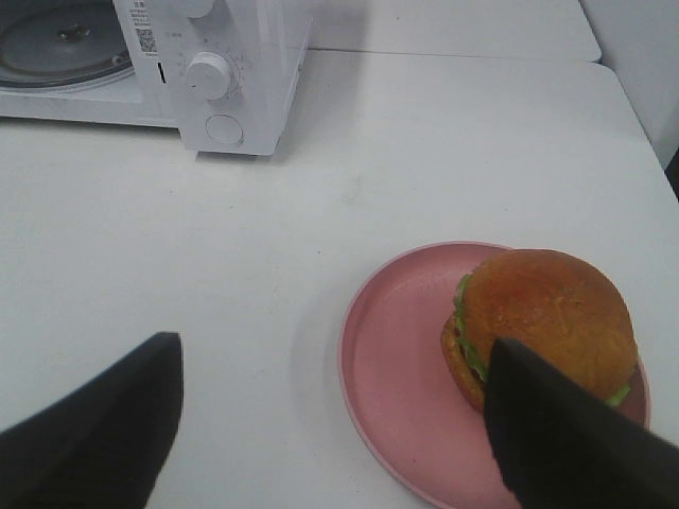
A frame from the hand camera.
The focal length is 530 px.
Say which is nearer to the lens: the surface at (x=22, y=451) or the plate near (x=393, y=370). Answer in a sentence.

In this photo, of the surface at (x=22, y=451) and the plate near (x=393, y=370), the one closer to the camera is the surface at (x=22, y=451).

